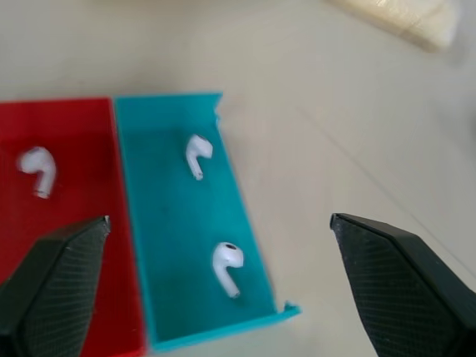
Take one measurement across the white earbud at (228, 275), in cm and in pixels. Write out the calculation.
Actual size ≈ 3.1 cm
Edges: (228, 243), (228, 295)
Size in pixels = 295 - 243 = 52 px
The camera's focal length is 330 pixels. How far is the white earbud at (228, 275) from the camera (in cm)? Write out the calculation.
Distance from the camera = focal length * actual size / size in pixels = 330 * 3.1 / 52 = 19.7 cm
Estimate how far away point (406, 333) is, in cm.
6.9
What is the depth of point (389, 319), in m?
0.07
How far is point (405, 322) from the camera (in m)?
0.07
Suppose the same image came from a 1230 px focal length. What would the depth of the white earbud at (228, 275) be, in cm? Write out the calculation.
Distance from the camera = focal length * actual size / size in pixels = 1230 * 3.1 / 52 = 73.3 cm
